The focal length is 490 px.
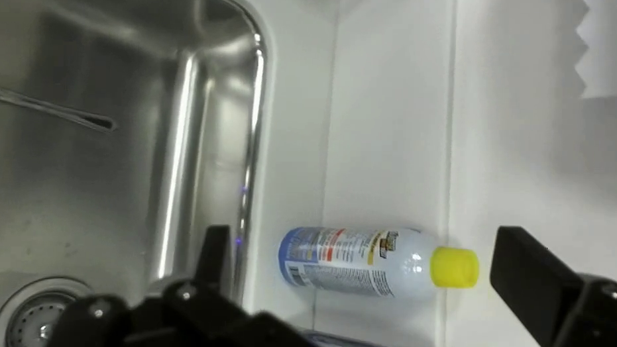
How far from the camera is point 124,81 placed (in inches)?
22.89

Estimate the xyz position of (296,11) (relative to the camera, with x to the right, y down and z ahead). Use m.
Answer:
(-0.015, -0.195, 0.593)

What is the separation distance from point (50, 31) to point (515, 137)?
49.5 centimetres

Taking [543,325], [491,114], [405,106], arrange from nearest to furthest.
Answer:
[543,325] < [491,114] < [405,106]

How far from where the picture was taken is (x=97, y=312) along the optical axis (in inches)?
3.90

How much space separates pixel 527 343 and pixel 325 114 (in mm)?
333

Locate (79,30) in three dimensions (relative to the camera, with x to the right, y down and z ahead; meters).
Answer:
(-0.262, -0.165, 0.543)

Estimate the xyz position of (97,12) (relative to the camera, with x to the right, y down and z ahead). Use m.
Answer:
(-0.239, -0.183, 0.541)

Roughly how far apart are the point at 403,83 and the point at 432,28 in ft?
0.216

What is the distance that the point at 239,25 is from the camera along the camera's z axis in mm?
553

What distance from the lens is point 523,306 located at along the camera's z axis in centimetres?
14.6

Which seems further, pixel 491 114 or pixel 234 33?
pixel 234 33

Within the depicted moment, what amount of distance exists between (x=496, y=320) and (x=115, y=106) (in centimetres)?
46.8

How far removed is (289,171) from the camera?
0.558 m

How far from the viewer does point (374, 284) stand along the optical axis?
0.438 meters

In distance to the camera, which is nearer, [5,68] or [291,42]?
[5,68]

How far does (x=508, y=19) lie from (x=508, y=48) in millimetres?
30

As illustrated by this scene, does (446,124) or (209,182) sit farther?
(209,182)

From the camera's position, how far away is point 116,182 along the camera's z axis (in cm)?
56.6

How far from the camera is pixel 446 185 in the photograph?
0.494 meters

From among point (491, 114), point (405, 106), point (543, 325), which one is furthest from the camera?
point (405, 106)

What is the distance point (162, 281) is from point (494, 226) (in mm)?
374

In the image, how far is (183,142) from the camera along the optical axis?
59.7 centimetres
